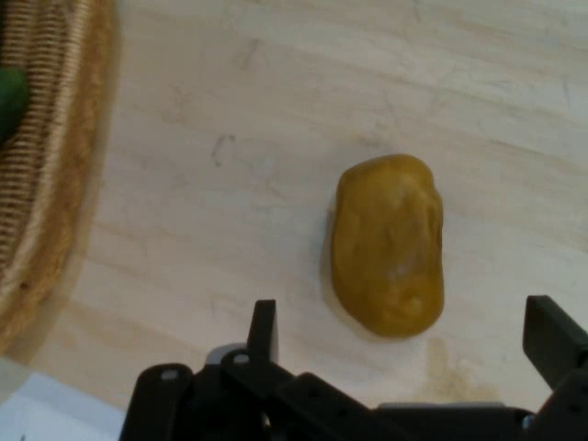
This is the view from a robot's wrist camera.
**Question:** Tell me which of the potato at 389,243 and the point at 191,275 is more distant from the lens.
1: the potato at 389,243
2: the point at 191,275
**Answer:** 2

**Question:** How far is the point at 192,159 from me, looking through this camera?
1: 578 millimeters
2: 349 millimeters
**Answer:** 2

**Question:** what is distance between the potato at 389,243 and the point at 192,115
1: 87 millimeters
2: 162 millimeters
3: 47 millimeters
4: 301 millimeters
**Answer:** 2

